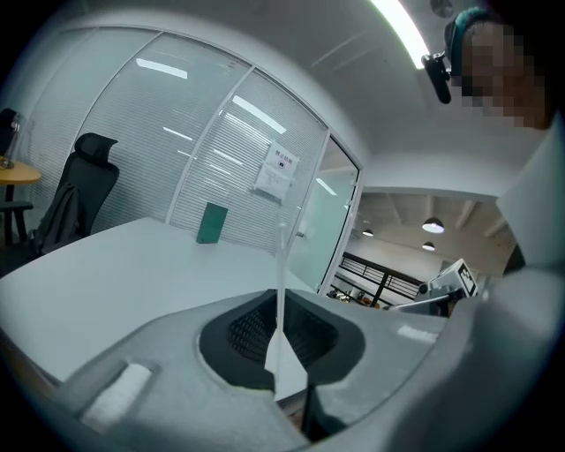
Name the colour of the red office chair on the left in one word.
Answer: Black
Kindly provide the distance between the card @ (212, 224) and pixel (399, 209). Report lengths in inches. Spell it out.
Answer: Two hundred fourteen inches.
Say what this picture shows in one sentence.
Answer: A fisheye view from a gripper shows a white table with a dark green rectangular object standing on it, in an office with glass partitions.
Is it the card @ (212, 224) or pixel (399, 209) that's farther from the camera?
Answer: Pixel (399, 209).
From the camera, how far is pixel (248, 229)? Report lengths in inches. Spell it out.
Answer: Forty-six inches.
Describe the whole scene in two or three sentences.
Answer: A grey gripper with black inner pads is in the foreground, facing a white table with a dark green upright object near its far side. Behind the table are glass partitions with blinds and a posted paper sign, and a black office chair is on the left. On the right, a person with a blurred face leans in, and pendant lamps hang in the area beyond.
